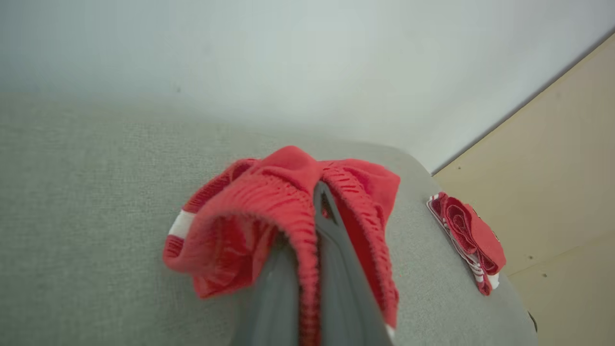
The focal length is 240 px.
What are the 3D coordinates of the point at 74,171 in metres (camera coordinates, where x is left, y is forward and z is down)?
(0.158, 0.155, 0.005)

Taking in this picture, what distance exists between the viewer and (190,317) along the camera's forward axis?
0.141m

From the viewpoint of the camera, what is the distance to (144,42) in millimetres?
323

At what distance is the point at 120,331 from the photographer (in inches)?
4.66

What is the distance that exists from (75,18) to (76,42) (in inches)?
1.23

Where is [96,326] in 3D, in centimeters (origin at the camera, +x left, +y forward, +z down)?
(10.8, 11.4, 8.2)

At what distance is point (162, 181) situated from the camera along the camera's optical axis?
188 millimetres

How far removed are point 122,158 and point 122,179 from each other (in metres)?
0.021

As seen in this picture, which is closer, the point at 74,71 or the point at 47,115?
the point at 47,115

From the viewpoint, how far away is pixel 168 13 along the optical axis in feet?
1.017

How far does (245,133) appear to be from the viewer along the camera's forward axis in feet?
0.990

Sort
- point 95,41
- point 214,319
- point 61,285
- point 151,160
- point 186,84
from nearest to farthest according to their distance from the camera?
point 61,285
point 214,319
point 151,160
point 95,41
point 186,84

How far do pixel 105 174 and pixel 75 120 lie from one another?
6.1 centimetres

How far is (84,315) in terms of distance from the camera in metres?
0.114

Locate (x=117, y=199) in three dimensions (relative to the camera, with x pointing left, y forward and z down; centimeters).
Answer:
(13.0, 16.0, 2.4)

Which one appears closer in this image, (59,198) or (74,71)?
(59,198)

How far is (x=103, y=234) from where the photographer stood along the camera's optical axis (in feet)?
0.465

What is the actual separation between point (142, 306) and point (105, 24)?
1.158 feet

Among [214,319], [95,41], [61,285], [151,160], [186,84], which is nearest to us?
[61,285]

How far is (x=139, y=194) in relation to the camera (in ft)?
0.561

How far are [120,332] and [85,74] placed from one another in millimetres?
374

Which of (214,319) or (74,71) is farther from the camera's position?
(74,71)

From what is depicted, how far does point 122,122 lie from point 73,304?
150 millimetres
